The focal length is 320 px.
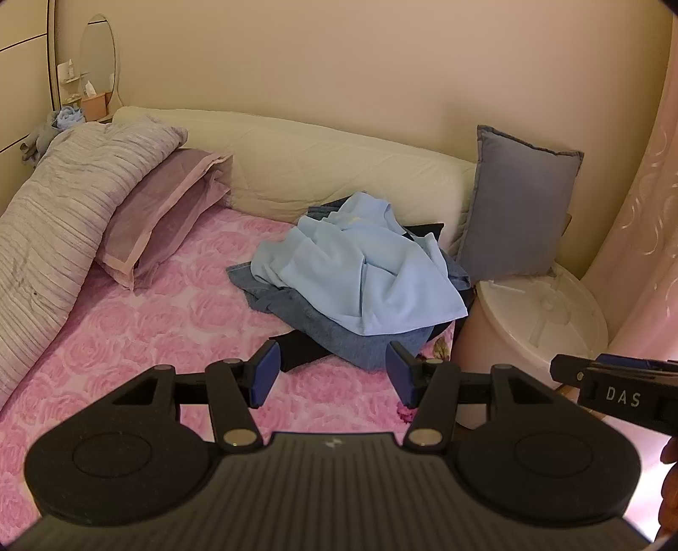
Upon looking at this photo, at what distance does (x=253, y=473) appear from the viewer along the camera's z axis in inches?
1.96

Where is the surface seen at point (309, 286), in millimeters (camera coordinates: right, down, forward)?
(-49, 32, 657)

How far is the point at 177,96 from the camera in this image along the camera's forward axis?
992 millimetres

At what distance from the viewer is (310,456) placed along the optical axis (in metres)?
0.056

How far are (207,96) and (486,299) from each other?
1.147 m

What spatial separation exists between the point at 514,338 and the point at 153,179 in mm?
1049

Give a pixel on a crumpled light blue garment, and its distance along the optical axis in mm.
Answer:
(365, 271), 641 mm

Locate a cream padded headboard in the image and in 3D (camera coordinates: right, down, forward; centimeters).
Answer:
[331,161], at (-0.5, -30.2, 83.7)

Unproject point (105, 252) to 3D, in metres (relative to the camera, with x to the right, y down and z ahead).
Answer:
(-0.578, -0.047, 0.650)

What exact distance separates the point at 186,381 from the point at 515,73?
3.317ft

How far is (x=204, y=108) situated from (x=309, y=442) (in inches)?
48.51

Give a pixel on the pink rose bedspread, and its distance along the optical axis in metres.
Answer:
(140, 331), 0.617 metres

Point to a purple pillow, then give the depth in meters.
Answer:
[157, 216], 0.721 meters

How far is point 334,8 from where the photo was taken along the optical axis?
0.702 meters

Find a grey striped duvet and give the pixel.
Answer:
[64,204]

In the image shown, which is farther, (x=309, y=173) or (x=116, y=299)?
(x=309, y=173)

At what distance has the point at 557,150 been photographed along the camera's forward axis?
73.5 centimetres

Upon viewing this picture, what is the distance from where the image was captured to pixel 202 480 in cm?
4.6

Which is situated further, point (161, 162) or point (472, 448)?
point (161, 162)

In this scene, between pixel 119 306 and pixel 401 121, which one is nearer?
pixel 119 306

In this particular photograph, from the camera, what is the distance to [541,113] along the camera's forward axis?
0.697 m

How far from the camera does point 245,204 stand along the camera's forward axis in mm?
949
